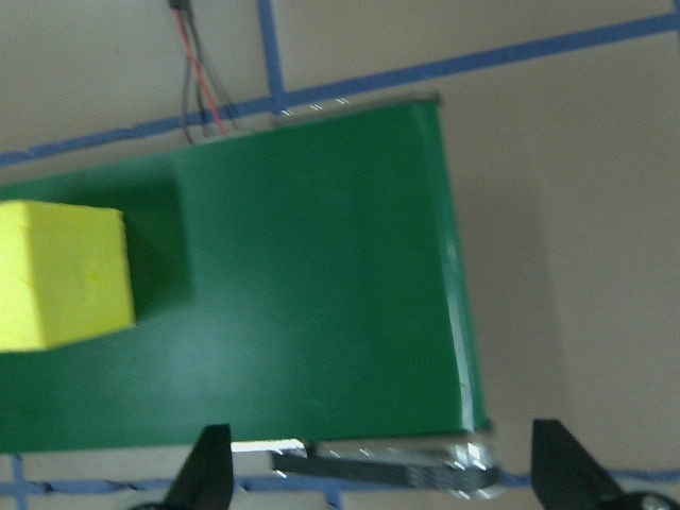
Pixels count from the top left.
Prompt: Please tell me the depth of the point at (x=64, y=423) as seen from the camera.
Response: 26.4 cm

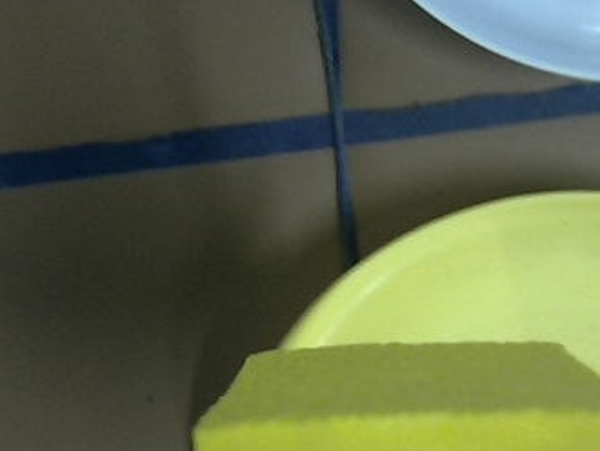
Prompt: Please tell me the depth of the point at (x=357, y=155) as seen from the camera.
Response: 24.2 cm

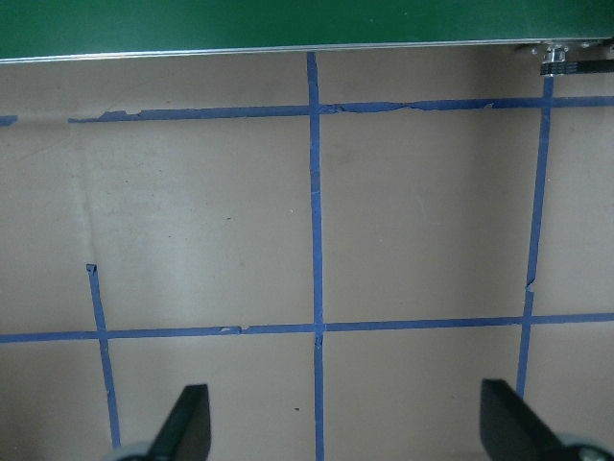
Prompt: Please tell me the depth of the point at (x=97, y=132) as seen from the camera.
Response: 45.2 cm

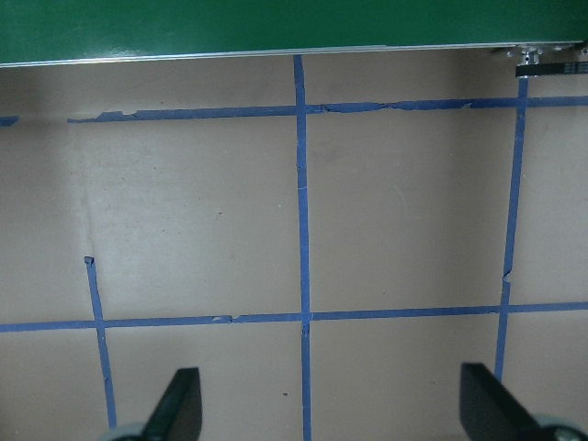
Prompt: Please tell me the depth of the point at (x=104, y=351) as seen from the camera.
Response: 51.3 cm

